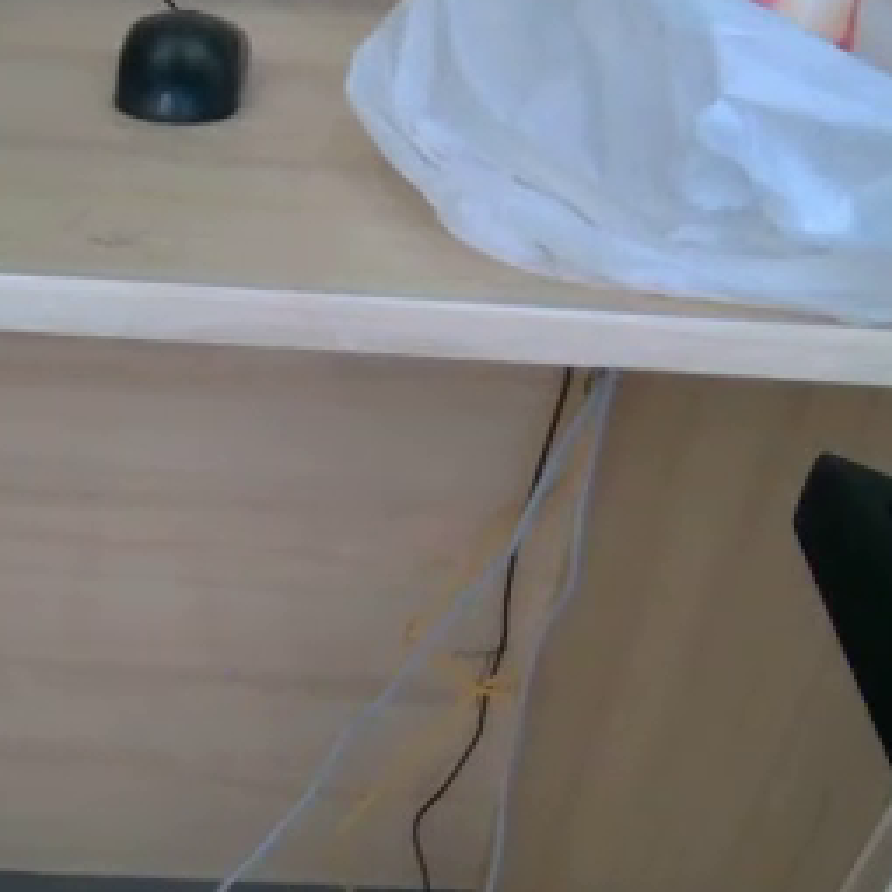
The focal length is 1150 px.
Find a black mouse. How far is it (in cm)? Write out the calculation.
Pixel: (183, 71)
Endpoints: (120, 68), (246, 68)
Size in pixels = 246 - 120 = 126 px
Actual size ≈ 4.9 cm
Depth = focal length * actual size / size in pixels = 1150 * 4.9 / 126 = 44.7 cm
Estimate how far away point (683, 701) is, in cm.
69.2
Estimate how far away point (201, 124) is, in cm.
44.8
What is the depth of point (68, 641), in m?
1.02
